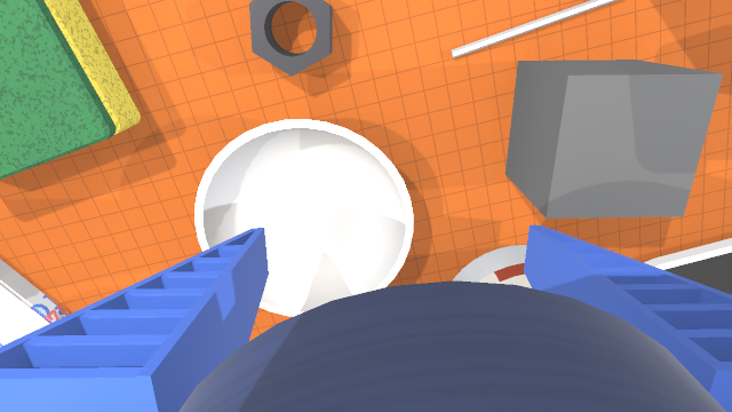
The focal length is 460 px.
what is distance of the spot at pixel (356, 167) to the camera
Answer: 0.177 m
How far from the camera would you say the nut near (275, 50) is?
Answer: 0.152 m
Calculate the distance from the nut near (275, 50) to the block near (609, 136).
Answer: 0.107 m
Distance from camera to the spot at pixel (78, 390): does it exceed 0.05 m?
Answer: Yes
